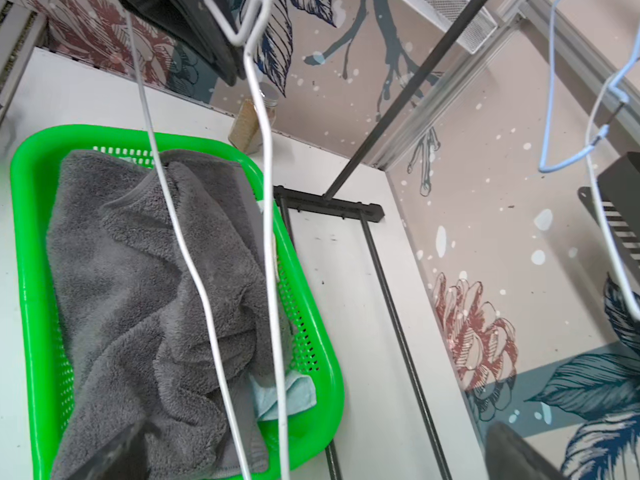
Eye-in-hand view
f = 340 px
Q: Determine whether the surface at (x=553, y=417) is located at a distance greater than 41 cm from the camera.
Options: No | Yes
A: Yes
